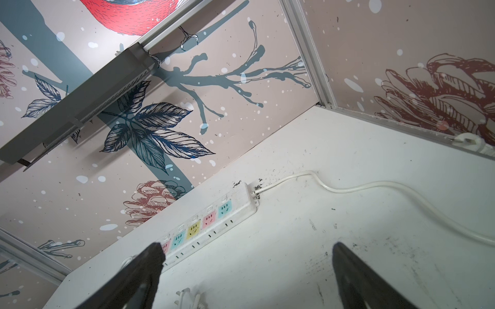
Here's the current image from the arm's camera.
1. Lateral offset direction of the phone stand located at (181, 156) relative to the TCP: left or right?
not in frame
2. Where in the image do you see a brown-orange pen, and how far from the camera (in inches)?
not found
